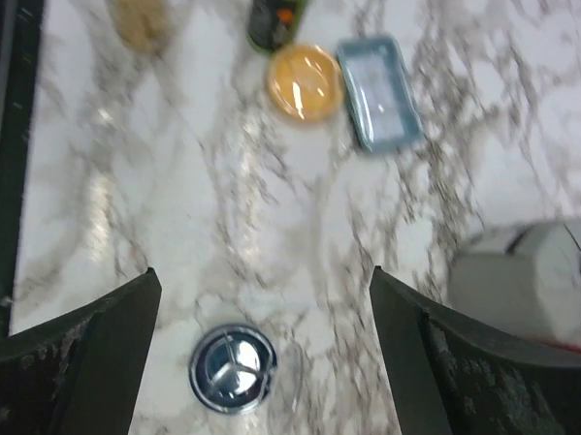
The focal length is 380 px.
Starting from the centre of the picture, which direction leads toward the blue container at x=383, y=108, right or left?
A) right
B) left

A

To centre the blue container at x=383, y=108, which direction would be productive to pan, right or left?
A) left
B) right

B

